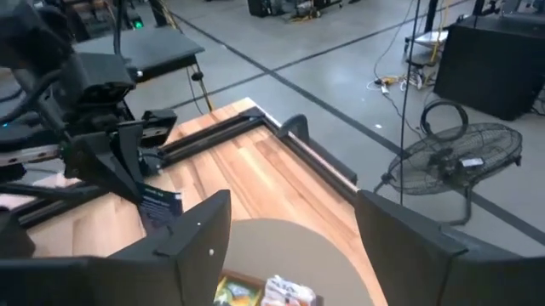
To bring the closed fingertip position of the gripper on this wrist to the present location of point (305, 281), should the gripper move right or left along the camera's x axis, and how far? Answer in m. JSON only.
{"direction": "right", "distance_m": 0.046}

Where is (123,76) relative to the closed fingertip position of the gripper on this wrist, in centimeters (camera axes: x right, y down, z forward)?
(-14.9, -9.3, 14.9)

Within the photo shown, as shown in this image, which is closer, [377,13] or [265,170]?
[265,170]

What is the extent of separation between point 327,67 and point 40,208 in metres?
2.864

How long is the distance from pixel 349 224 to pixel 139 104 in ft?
9.394

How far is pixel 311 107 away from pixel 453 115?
3.573 feet

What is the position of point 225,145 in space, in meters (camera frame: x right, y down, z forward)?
(-0.124, -0.025, 0.759)

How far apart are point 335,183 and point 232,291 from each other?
302mm

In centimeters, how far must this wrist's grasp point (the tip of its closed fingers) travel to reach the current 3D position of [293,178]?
52.1

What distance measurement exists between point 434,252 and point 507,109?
8.100ft

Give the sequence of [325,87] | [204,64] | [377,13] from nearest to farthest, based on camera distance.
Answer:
[325,87]
[204,64]
[377,13]

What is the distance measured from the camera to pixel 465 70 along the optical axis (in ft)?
6.462

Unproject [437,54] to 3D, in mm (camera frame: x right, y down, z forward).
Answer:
(1576, -945, 2578)

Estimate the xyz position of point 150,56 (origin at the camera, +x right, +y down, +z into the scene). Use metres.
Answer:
(-0.432, -0.355, 0.989)

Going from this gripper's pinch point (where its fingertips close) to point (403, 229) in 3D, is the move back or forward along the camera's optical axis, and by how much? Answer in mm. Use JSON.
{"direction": "back", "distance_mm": 34}

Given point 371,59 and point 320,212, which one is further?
point 371,59

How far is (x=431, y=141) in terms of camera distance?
4.367 ft

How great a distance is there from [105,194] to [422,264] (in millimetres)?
755

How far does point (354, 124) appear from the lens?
2.165m

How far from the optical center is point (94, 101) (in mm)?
263

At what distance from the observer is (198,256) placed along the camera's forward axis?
0.228 feet

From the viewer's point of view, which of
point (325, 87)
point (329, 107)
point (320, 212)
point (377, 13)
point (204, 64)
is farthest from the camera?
point (377, 13)

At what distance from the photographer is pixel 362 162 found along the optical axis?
6.018 feet

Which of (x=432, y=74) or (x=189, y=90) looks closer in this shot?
(x=432, y=74)

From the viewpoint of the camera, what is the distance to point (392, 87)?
249.5 centimetres

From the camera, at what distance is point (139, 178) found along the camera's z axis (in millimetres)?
271

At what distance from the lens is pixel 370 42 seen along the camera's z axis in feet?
11.076
